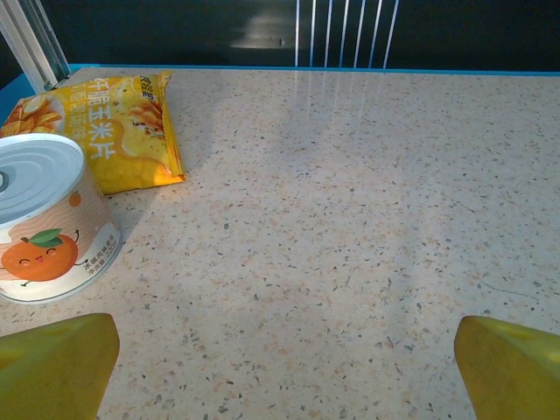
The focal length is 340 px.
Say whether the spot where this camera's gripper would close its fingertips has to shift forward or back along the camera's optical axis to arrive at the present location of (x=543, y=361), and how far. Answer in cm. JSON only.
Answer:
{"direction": "back", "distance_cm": 2.8}

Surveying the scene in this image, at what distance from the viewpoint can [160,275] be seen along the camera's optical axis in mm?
201

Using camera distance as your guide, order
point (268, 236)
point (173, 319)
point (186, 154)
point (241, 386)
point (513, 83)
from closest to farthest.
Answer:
point (241, 386), point (173, 319), point (268, 236), point (186, 154), point (513, 83)

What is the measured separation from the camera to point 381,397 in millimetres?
154

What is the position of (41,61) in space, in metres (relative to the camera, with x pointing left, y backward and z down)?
(0.291, -0.411, -0.180)

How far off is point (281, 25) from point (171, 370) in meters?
0.383

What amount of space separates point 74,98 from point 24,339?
24.9 centimetres

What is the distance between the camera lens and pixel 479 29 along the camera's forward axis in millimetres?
392

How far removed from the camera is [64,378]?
7.3 cm

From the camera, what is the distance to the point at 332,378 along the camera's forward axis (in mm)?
160

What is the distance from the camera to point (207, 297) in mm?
191

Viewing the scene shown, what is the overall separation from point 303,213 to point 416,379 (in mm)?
118

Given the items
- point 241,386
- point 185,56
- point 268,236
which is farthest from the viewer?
point 185,56

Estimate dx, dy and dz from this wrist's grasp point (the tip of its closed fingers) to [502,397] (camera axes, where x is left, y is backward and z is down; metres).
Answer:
(-0.048, 0.018, 0.007)

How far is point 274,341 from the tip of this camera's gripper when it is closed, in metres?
0.086

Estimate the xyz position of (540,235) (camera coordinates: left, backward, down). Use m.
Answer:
(-0.170, -0.219, 0.017)

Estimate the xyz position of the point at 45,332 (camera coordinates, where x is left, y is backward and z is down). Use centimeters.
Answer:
(5.4, -7.8, 2.8)

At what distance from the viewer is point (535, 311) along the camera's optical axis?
0.183 metres

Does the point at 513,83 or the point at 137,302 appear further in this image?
the point at 513,83

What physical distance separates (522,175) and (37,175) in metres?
0.326

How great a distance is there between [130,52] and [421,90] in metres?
0.357

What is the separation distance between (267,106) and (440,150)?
0.166 metres

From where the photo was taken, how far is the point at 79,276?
0.189m

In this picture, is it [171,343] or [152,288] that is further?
[152,288]

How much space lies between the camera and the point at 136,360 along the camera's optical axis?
6.54 inches

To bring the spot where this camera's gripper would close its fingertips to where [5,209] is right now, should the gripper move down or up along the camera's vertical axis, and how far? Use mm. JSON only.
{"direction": "up", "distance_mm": 34}
